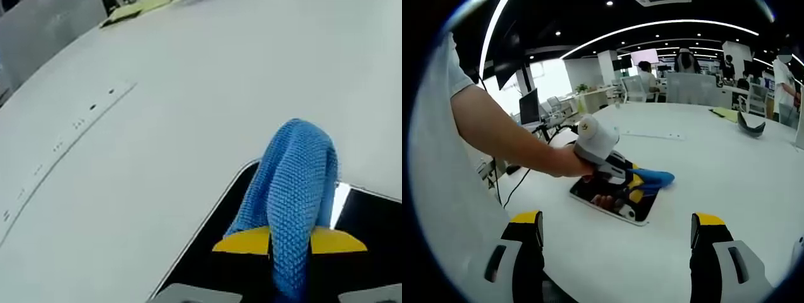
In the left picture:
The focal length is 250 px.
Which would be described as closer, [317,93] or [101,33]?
[317,93]

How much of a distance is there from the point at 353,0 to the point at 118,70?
0.426 meters

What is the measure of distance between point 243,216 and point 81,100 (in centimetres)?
32.7

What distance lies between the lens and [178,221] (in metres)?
0.165

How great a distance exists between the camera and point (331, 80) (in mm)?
201

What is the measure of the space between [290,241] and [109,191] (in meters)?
0.166

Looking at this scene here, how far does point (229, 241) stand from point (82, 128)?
0.264 metres

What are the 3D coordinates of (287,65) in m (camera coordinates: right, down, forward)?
(0.089, -0.091, 0.237)

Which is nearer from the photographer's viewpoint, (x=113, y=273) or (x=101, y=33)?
(x=113, y=273)

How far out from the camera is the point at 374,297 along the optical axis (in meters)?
0.046

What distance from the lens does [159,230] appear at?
166 mm

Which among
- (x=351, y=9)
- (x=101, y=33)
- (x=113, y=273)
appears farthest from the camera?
(x=101, y=33)

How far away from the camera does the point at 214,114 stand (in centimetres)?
22.2

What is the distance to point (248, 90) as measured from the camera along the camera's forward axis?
231 mm

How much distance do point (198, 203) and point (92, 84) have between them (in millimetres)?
308

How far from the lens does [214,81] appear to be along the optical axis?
25.8 cm

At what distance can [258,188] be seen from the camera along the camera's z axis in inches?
5.09

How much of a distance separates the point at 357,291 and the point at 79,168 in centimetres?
25.8

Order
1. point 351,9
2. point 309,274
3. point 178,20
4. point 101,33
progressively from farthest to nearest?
point 101,33 → point 178,20 → point 351,9 → point 309,274

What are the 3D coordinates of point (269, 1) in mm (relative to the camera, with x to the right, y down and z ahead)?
(116, -284, 397)

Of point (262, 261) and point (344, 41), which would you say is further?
point (344, 41)

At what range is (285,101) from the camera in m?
0.203

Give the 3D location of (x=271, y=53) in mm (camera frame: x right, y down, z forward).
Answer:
(78, -114, 263)
